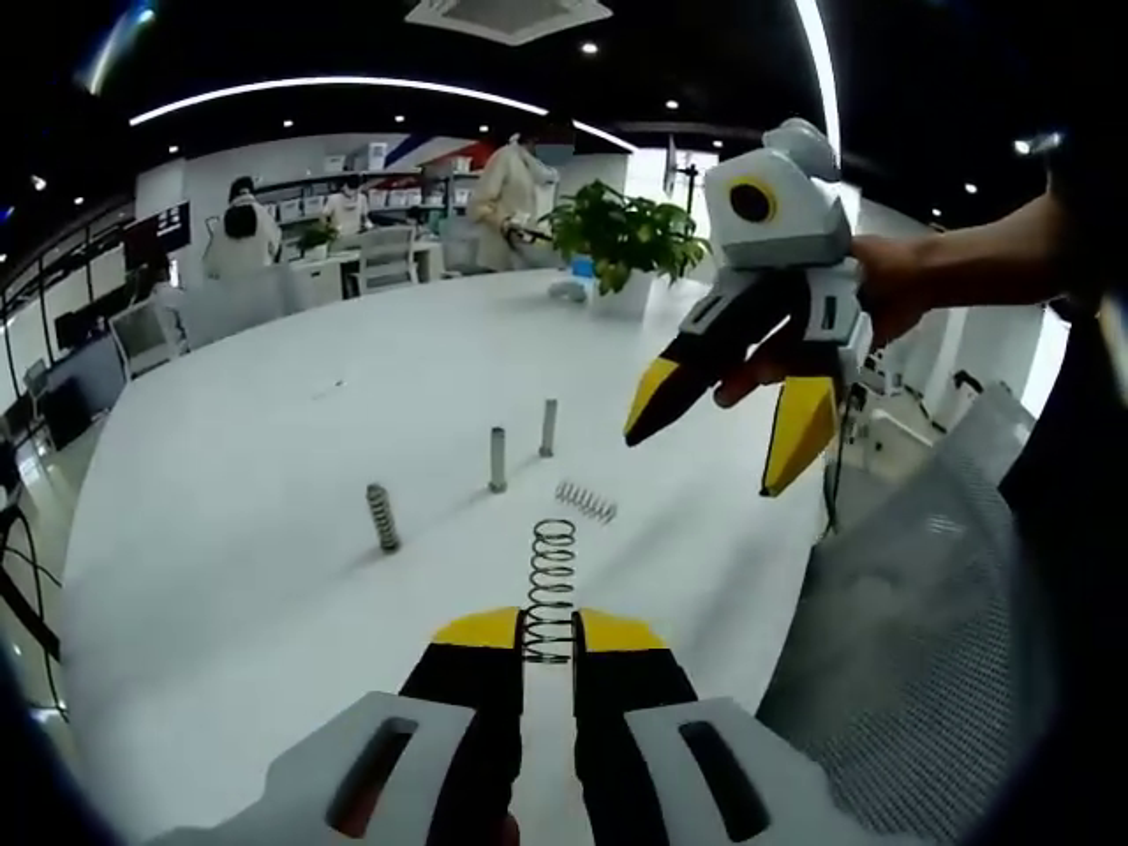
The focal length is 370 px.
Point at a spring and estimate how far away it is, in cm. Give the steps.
Pixel: (589, 503)
Opposite edges: (559, 487), (613, 517)
Apparent size = sqrt((613 - 559)^2 + (517 - 487)^2) = 62 px
Real size ≈ 5.4 cm
Depth = focal length * real size / apparent size = 370 * 5.4 / 62 = 32.2 cm
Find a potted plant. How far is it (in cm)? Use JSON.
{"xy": [637, 238], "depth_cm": 70.7}
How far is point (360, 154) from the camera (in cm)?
356.5
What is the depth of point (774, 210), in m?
0.132
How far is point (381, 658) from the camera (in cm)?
17.8
